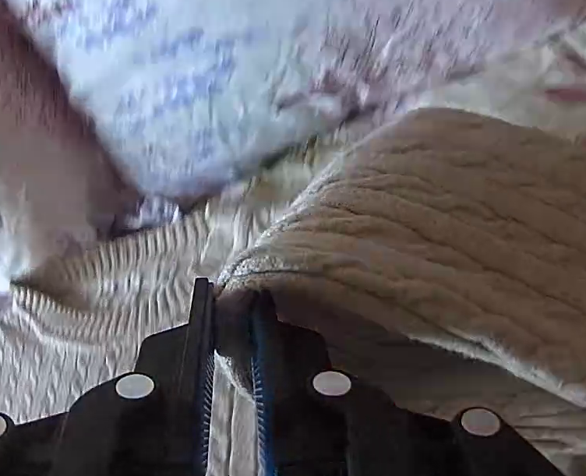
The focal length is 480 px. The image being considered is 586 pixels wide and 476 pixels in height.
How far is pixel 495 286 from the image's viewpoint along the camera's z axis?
9.5cm

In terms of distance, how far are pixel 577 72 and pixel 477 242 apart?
0.657 feet

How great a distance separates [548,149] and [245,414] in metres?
0.170

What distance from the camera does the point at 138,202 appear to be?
1.064 feet

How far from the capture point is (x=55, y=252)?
322 mm

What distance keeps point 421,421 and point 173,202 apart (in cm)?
26.8

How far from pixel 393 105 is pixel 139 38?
5.59 inches

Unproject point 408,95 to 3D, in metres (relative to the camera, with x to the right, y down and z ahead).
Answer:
(0.065, -0.076, 0.249)

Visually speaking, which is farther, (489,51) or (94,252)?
(94,252)

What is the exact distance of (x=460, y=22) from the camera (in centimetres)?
20.3

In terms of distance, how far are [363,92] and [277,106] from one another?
0.154 feet

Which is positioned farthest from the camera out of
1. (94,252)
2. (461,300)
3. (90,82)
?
(94,252)

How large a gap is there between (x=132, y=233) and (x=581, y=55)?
32.5 centimetres

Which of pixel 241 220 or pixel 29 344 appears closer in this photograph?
pixel 241 220

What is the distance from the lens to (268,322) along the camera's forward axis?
0.096 meters

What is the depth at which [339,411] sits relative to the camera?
0.234 ft

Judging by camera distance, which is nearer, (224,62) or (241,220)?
(224,62)

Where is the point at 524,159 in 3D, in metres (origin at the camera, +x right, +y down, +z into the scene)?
(0.059, -0.018, 0.110)

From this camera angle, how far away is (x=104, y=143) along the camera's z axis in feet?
0.958

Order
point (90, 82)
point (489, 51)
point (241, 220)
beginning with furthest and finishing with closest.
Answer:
point (241, 220) → point (90, 82) → point (489, 51)

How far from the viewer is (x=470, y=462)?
61 mm

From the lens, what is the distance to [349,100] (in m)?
0.249

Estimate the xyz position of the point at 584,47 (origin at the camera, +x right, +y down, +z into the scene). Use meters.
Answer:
(0.175, -0.102, 0.228)
